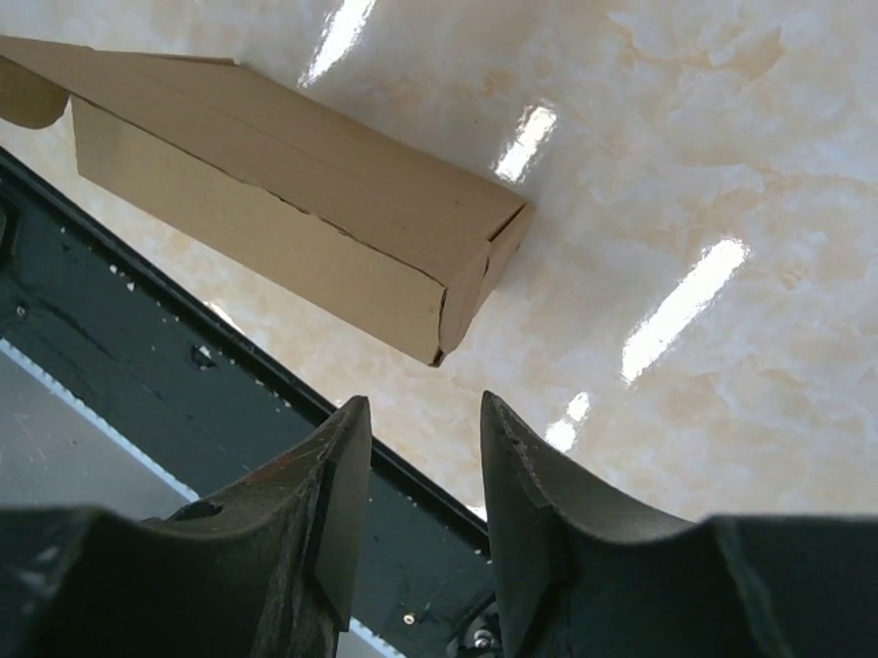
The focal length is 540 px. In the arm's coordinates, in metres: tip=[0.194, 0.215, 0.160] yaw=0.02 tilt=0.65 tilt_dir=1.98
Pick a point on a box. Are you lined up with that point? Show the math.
Box: at (398, 240)
Where the gripper would land if it went straight down: (506, 297)
Error right in the picture ≈ -0.016 m
Error up in the picture ≈ 0.042 m
Picture right, in the arm's axes = (cos(yaw), sin(yaw)) = (cos(0.02), sin(0.02)) = (1.000, 0.020)
Picture up, in the arm's axes = (-sin(yaw), cos(yaw)) = (-0.020, 1.000)
Move = error right × picture right + error up × picture up = -0.016 × (1.000, 0.020) + 0.042 × (-0.020, 1.000) = (-0.017, 0.042) m
New position = tip + move = (0.194, 0.215) + (-0.017, 0.042) = (0.177, 0.257) m
Length of the move = √((-0.017)² + 0.042²) = 0.045 m
Lined up (within 0.02 m)? 0.045 ≥ 0.02, so no
